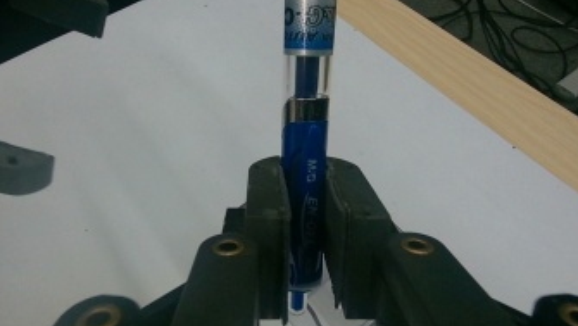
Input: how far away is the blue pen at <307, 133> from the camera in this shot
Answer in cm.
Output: 9.3 cm
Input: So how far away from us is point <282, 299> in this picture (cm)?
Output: 7.9 cm
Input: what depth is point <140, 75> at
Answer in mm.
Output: 376 mm
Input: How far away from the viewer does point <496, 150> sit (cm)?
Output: 33.2 cm
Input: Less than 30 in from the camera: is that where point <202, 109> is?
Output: Yes
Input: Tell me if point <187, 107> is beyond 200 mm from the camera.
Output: Yes
